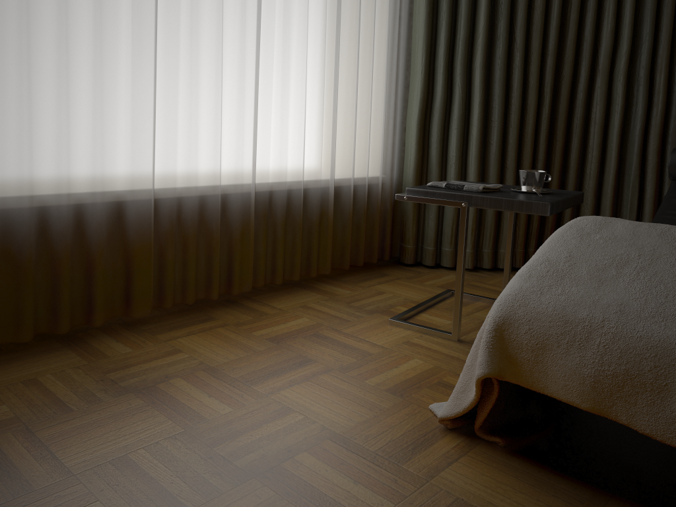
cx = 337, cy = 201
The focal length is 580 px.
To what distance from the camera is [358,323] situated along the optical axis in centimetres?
219

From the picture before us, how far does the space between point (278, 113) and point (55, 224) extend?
0.99 meters

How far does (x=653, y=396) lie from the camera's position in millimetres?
1095

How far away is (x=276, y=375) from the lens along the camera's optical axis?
170 centimetres

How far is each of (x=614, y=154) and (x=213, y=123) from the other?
2.11 m

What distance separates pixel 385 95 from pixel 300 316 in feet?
4.02

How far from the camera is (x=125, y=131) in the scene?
198cm

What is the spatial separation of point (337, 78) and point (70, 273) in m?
1.39

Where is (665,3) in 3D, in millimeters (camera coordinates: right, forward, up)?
(1673, 2976, 1007)

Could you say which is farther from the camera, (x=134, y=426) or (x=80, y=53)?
(x=80, y=53)

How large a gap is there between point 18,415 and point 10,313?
1.41 ft

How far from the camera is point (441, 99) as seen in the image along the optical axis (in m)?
2.97

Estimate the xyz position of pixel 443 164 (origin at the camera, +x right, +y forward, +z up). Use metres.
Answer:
(0.56, 3.09, 0.19)

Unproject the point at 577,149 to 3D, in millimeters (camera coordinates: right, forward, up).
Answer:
(1273, 3103, 274)

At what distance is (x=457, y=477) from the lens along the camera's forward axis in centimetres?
124

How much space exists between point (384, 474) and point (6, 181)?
1325mm

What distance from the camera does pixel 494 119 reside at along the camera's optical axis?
118 inches

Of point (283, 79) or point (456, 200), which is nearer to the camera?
point (456, 200)

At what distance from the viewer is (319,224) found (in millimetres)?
2677

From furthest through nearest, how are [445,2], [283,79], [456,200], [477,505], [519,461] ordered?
[445,2], [283,79], [456,200], [519,461], [477,505]

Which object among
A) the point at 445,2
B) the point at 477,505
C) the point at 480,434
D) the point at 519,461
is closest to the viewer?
the point at 477,505

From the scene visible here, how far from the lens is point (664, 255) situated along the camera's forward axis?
4.39ft

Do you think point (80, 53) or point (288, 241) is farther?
point (288, 241)
